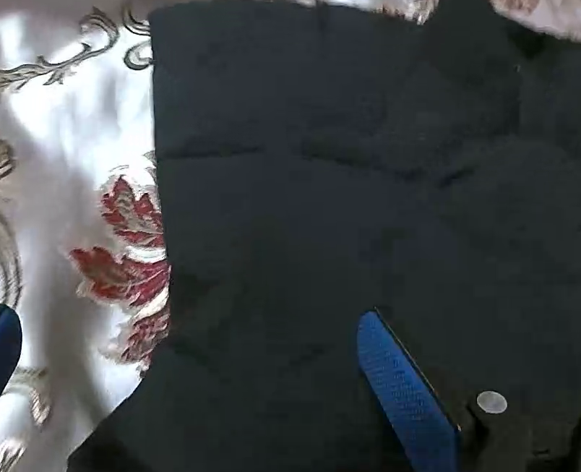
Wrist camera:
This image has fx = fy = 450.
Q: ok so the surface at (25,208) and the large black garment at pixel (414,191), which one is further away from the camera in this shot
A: The large black garment at pixel (414,191).
